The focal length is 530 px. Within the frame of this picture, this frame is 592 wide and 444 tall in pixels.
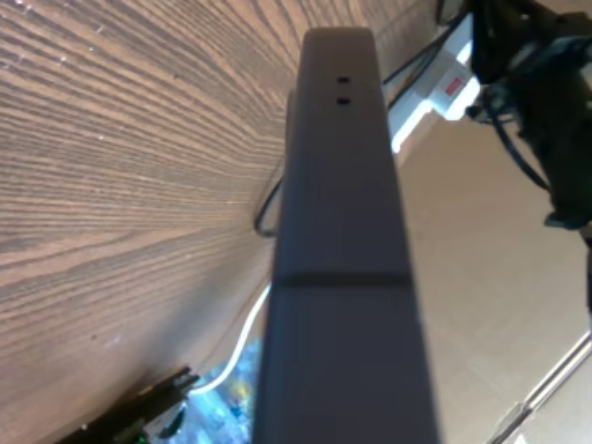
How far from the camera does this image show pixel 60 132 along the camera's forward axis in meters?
0.178

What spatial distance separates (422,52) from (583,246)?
1.844 feet

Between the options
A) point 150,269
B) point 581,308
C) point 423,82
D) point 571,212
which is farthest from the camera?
point 581,308

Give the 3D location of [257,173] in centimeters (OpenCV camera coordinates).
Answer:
(-2.4, -3.2, 35.3)

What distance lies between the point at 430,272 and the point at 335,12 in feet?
2.327

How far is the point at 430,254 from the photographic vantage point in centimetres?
92.5

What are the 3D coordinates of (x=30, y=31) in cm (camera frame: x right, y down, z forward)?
(-6.9, -4.9, 14.4)

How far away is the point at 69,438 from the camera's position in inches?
16.01

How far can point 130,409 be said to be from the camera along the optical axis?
476mm

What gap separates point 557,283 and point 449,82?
532 mm

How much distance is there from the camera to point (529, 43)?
1.191 feet

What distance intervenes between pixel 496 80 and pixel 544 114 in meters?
0.046

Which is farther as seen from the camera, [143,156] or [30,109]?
[143,156]

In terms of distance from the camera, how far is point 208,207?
1.063ft

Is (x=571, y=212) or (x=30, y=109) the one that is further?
(x=571, y=212)

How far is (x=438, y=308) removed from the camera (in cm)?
92.1

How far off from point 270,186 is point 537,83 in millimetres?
210

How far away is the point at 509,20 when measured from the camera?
0.376 metres

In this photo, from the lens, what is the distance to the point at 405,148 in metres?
0.811

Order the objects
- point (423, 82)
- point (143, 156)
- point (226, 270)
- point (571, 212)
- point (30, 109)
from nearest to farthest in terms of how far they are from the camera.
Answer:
point (30, 109) → point (143, 156) → point (571, 212) → point (226, 270) → point (423, 82)

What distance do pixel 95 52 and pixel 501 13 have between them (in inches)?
12.65

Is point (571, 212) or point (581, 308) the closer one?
point (571, 212)

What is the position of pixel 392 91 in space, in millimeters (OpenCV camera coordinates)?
(92, -122, 496)
